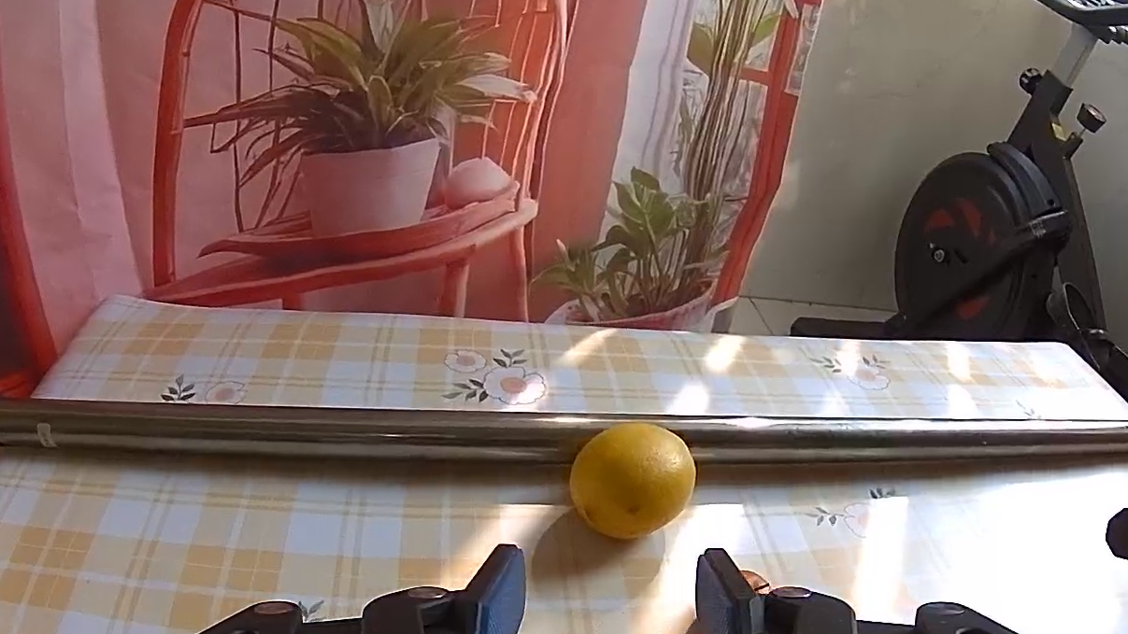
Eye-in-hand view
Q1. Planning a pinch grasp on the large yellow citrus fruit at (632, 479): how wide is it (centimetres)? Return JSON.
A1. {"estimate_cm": 6.0}

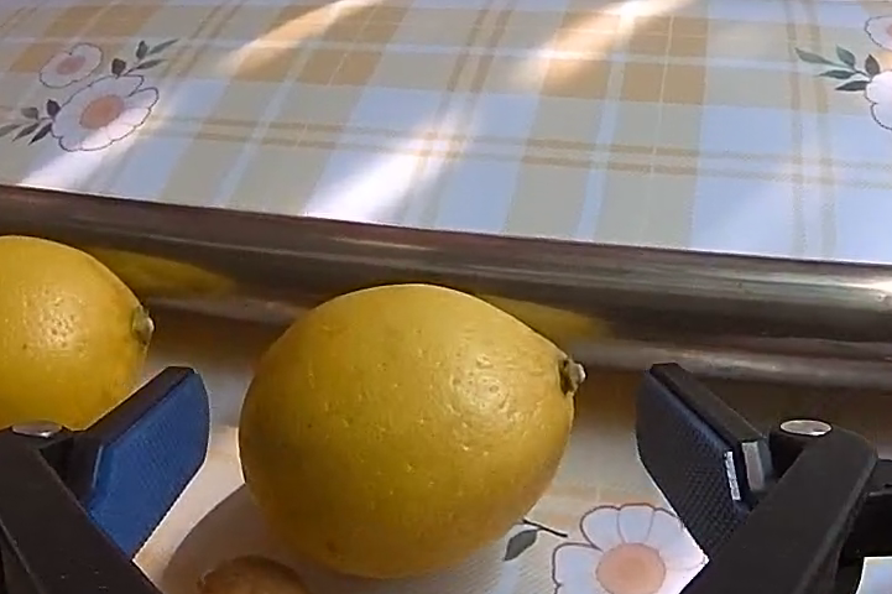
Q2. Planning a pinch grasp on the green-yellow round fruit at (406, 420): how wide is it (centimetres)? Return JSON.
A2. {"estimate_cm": 5.6}

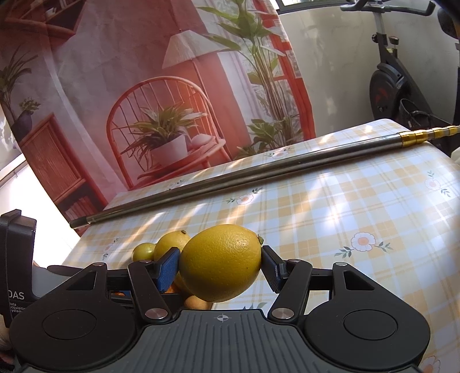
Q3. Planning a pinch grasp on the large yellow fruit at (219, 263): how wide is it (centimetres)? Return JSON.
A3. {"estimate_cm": 4.6}

